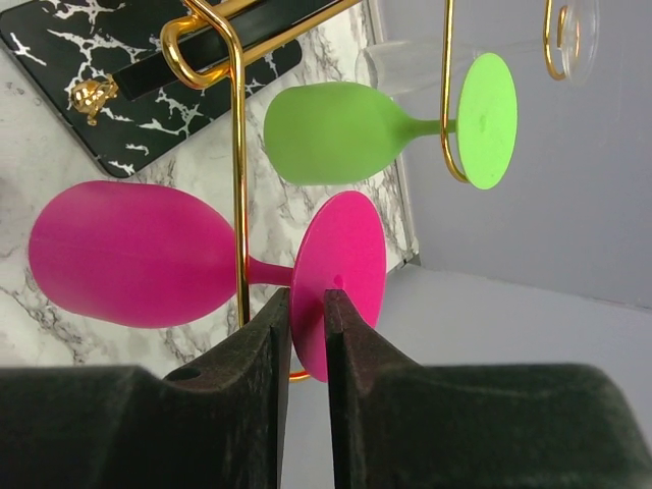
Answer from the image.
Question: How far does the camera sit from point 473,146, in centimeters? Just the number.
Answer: 22.3

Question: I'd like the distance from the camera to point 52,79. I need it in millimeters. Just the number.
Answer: 305

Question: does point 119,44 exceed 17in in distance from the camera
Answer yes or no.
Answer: no

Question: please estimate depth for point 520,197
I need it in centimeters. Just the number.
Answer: 57.8

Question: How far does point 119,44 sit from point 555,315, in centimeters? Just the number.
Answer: 61.1

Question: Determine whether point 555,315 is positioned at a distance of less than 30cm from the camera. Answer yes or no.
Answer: no

